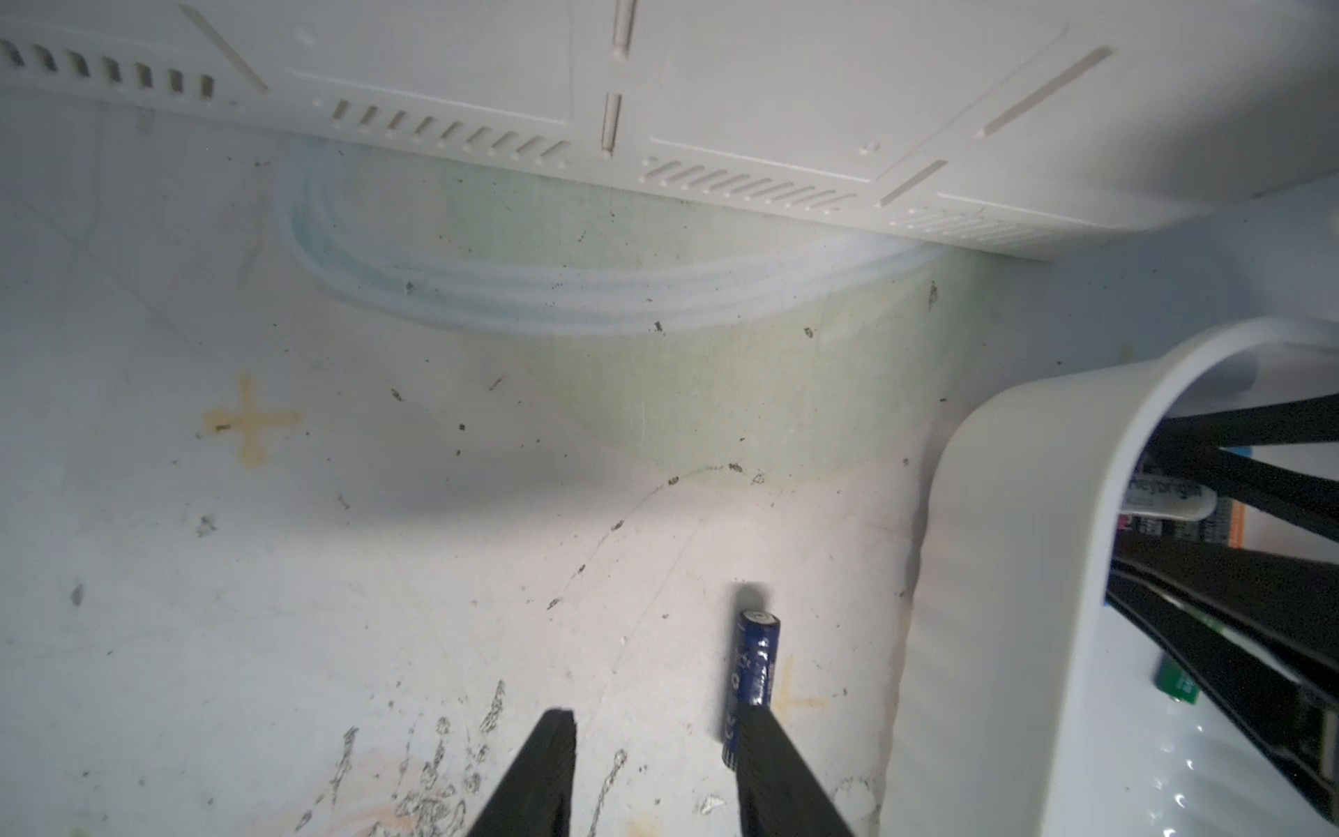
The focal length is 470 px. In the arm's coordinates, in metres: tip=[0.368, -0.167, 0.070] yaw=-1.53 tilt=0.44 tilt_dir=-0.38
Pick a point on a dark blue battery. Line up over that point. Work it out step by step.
Dark blue battery: at (760, 626)
Where the gripper would land: (623, 597)
Gap right in the picture: about 0.043 m
Gap up in the picture: about -0.008 m
Picture right, in the arm's axes = (cos(yaw), sin(yaw)) = (cos(-1.53), sin(-1.53)) = (0.041, -0.999)
Picture up, in the arm's axes = (-sin(yaw), cos(yaw)) = (0.999, 0.041)
Move = gap right * picture right + gap up * picture up = 0.043 * (0.041, -0.999) + (-0.008) * (0.999, 0.041) = (-0.006, -0.043) m
Target = tip + move = (0.368, -0.167) + (-0.006, -0.043) = (0.362, -0.210) m
Length of the move = sqrt((-0.006)^2 + (-0.043)^2) = 0.043 m
Lined up already (within 0.02 m)? 0.043 >= 0.02, so no
